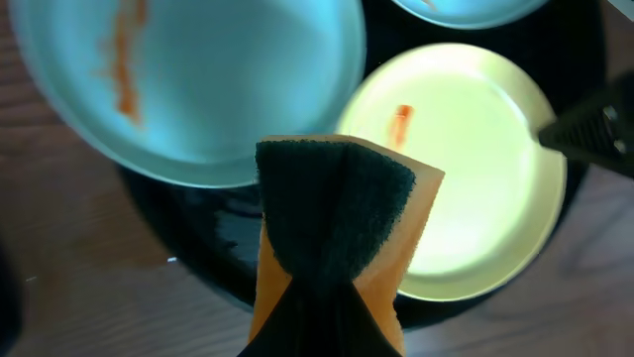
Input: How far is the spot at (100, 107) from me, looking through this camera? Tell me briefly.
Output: In camera coordinates, the spot at (100, 107) has a depth of 185 mm.
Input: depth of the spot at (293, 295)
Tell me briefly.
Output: The distance between the lens and the spot at (293, 295) is 78 mm.
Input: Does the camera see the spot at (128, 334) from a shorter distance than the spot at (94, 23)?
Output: no
